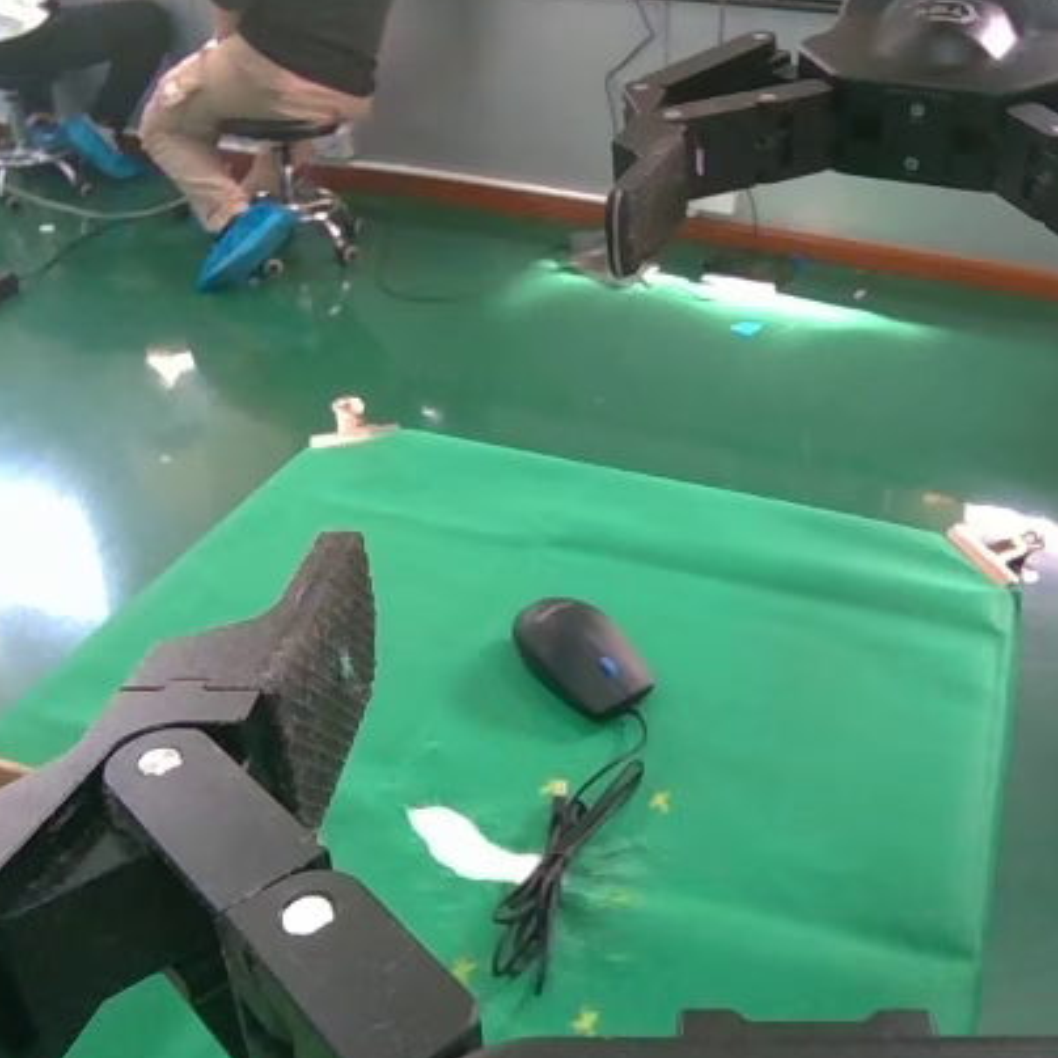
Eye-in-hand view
Prompt: teleop here, will the mouse fit between the pads at 30 millimetres open? (Y/N)
Response: N

Prompt: how far away is the mouse from the camera in this shot
No need to be exact.
Response: 701 millimetres

